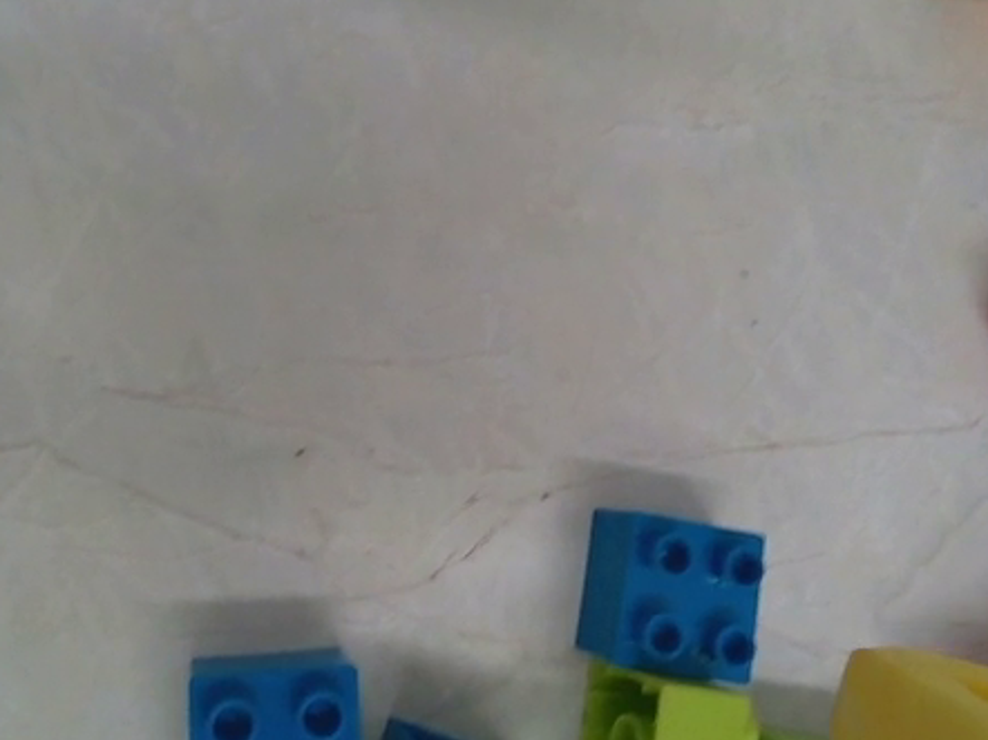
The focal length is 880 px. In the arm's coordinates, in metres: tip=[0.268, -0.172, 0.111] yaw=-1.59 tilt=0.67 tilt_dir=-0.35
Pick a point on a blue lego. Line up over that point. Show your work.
Blue lego: at (273, 720)
Going straight down, the gripper lands at: (279, 613)
Gap right in the image: about -0.004 m
Gap up in the image: about -0.017 m
Image right, in the arm's axes = (cos(yaw), sin(yaw)) = (cos(-1.59), sin(-1.59)) = (-0.019, -1.000)
Image up, in the arm's axes = (-sin(yaw), cos(yaw)) = (1.000, -0.019)
Move = gap right * image right + gap up * image up = -0.004 * (-0.019, -1.000) + (-0.017) * (1.000, -0.019) = (-0.017, 0.004) m
New position = tip + move = (0.268, -0.172) + (-0.017, 0.004) = (0.251, -0.168) m
Distance to move = sqrt((-0.017)^2 + 0.004^2) = 0.017 m
Lined up before moving (within 0.02 m)? 0.017 < 0.02, so yes
